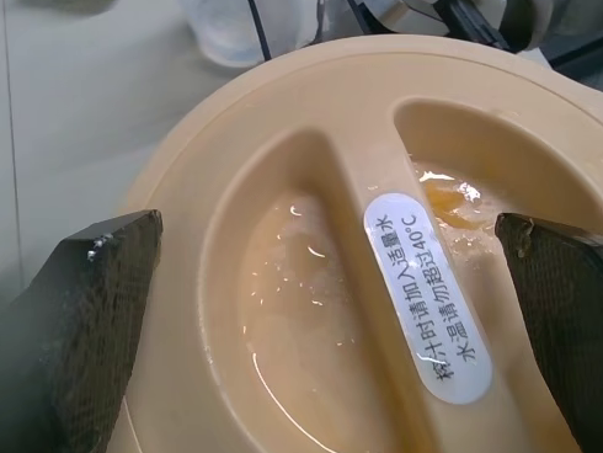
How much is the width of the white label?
My estimate is 13 mm.
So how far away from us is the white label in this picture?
Its depth is about 91 mm.
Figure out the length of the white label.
Estimated 41 mm.
